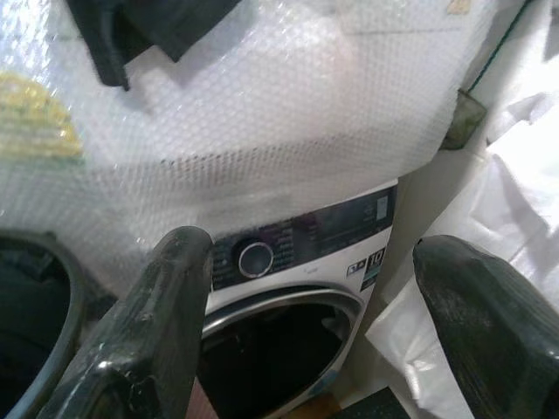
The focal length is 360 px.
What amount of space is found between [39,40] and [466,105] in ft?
1.498

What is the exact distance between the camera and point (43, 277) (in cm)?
24.8

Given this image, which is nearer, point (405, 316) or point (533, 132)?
point (533, 132)

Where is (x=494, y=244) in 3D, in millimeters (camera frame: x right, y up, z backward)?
(270, -43, -445)

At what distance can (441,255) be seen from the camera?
0.286 ft

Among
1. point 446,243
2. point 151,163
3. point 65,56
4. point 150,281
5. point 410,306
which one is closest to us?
point 150,281

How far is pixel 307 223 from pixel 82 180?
280 millimetres

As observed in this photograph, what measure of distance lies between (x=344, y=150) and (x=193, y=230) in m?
0.323

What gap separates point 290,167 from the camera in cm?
36.9

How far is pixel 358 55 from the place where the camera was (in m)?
0.319

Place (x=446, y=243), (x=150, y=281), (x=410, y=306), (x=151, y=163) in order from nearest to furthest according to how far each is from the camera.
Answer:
(x=150, y=281) → (x=446, y=243) → (x=151, y=163) → (x=410, y=306)

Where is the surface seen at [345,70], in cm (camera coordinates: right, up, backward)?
(5.7, 13.0, -32.2)

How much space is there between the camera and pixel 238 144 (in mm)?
316

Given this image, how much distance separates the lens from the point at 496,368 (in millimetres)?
66

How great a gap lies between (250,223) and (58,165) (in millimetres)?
207

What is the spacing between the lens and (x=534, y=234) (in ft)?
1.348

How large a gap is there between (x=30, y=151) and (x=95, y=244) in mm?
96

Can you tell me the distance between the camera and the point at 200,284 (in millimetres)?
85

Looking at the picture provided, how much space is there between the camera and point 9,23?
197 mm

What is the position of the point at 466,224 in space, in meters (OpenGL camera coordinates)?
(0.243, -0.018, -0.463)

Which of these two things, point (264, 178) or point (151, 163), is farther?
point (264, 178)

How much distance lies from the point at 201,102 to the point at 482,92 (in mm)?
361
